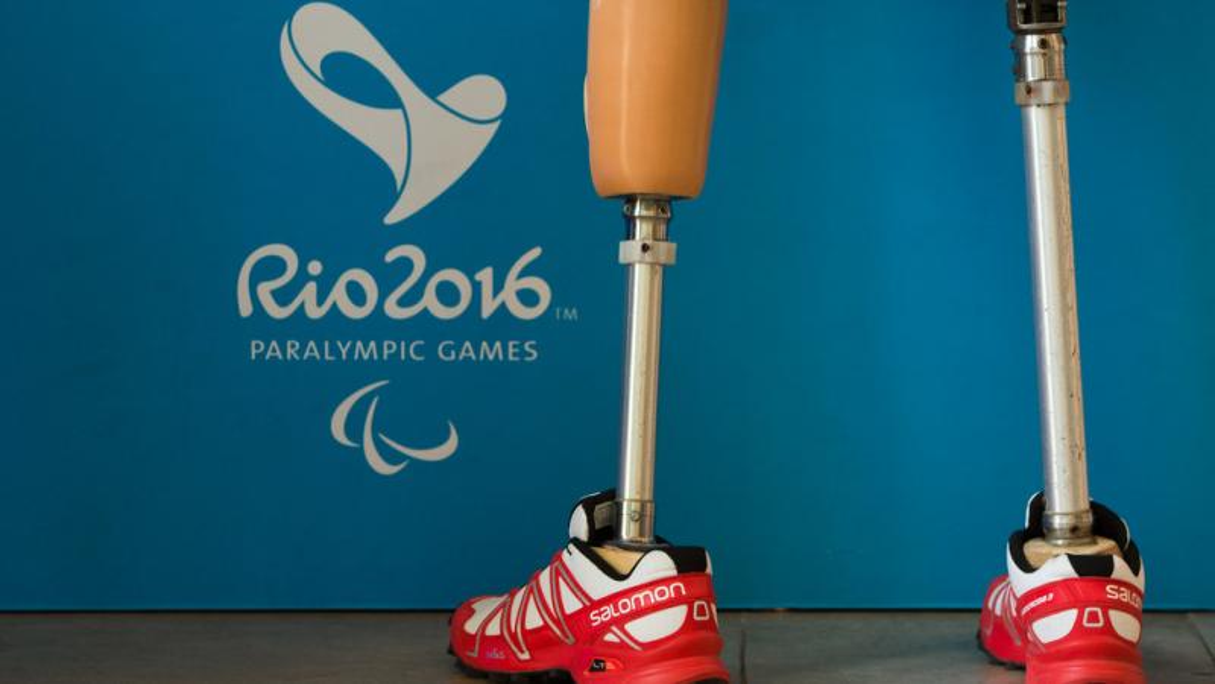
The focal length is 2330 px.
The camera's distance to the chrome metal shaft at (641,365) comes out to 185 cm.
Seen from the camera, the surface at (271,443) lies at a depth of 214 cm.
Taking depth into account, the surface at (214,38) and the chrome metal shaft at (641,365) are 56 cm apart.
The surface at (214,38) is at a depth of 213 cm.
